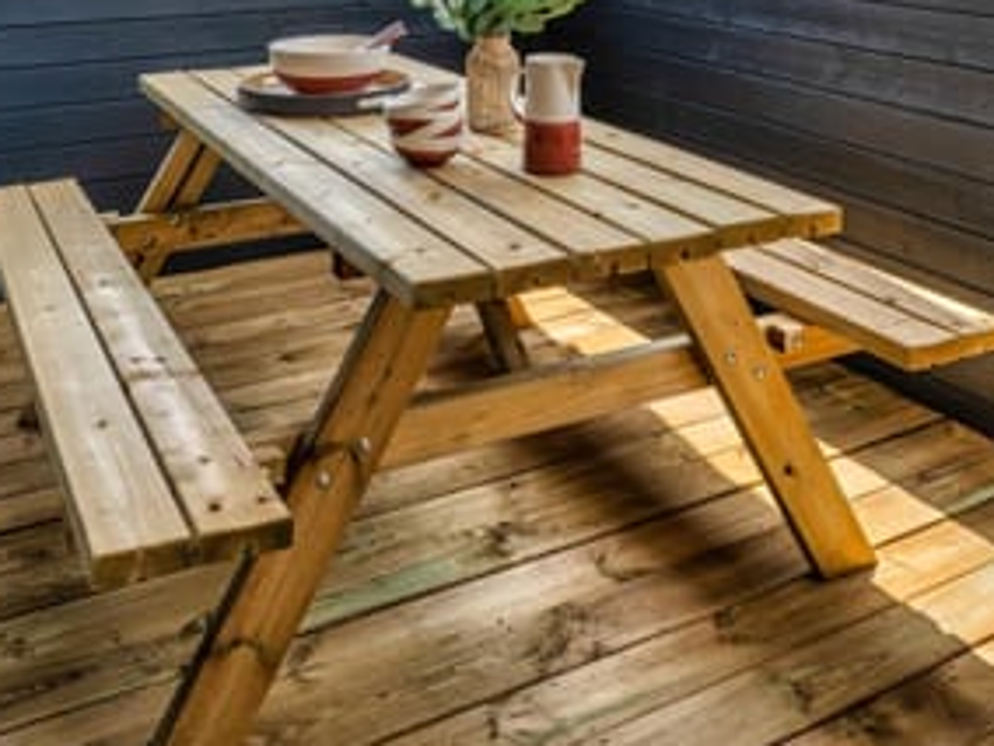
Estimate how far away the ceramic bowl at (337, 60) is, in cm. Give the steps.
Endpoints: (268, 65), (390, 60)
Physical size ≈ 21.7 cm
Size in the image = sqrt((390 - 268)^2 + (65 - 60)^2) = 122 px
Focal length ≈ 1240 px
Depth = focal length * physical size / size in the image = 1240 * 21.7 / 122 = 220.6 cm
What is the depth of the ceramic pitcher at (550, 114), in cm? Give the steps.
Endpoints: (552, 52), (548, 176)
Physical size ≈ 17.6 cm
Size in the image = sqrt((552 - 548)^2 + (176 - 52)^2) = 124 px
Depth = focal length * physical size / size in the image = 1240 * 17.6 / 124 = 176.0 cm
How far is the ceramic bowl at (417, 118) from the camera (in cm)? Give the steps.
Endpoints: (423, 82), (423, 168)
Physical size ≈ 12.5 cm
Size in the image = 168 - 82 = 86 px
Depth = focal length * physical size / size in the image = 1240 * 12.5 / 86 = 180.2 cm
